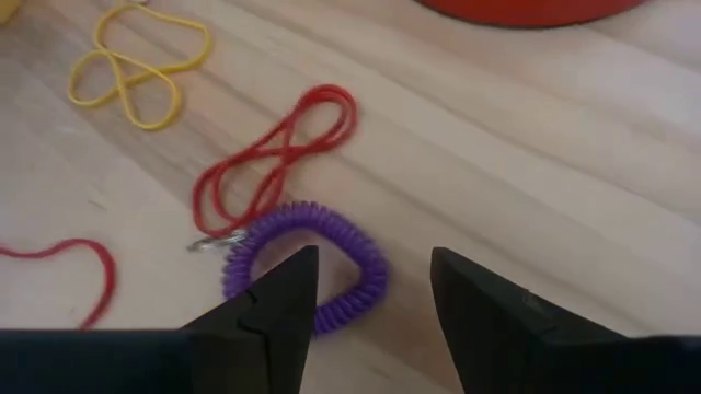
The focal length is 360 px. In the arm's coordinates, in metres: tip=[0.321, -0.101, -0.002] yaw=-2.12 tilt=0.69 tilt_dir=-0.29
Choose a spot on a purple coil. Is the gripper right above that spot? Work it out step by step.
Purple coil: pixel (374, 273)
Going straight down, the gripper lands at: (386, 265)
Error right in the picture ≈ -0.004 m
Error up in the picture ≈ -0.003 m
Picture right, in the arm's axes = (cos(yaw), sin(yaw)) = (cos(-2.12), sin(-2.12)) = (-0.522, -0.853)
Picture up, in the arm's axes = (-sin(yaw), cos(yaw)) = (0.853, -0.522)
Move = error right × picture right + error up × picture up = -0.004 × (-0.522, -0.853) + (-0.003) × (0.853, -0.522) = (0.000, 0.005) m
Goal = tip + move = (0.321, -0.101) + (0.000, 0.005) = (0.321, -0.096) m
Length of the move = √(0.000² + 0.005²) = 0.005 m
Lined up (within 0.02 m)? 0.005 < 0.02, so yes
